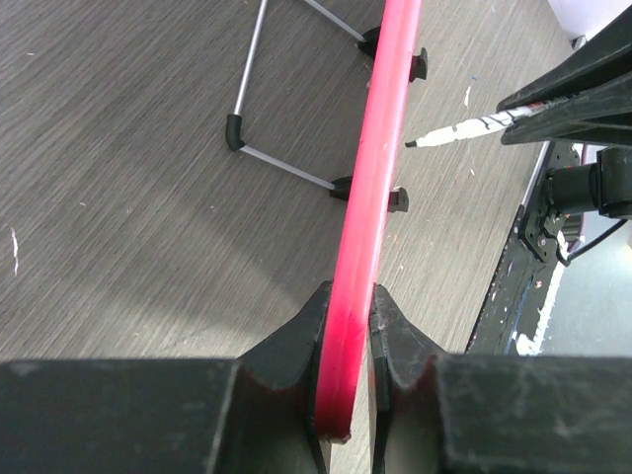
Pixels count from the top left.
The surface at (259, 316) sits 32.4 cm from the camera.
Measured from the camera, the farther of the surface at (561, 26) and the surface at (218, 144) is the surface at (561, 26).
The photo places the surface at (388, 142) at a depth of 9.7 cm.
In the real scene, the surface at (561, 26) and the surface at (561, 249) are separated by 35.7 cm, point to point.
The depth at the surface at (243, 303) is 31.8 cm.
Between the surface at (561, 249) and the surface at (254, 49), the one that lies farther from the camera is the surface at (561, 249).
The distance separating the surface at (259, 316) and the surface at (254, 49) is roughly 20.4 cm.
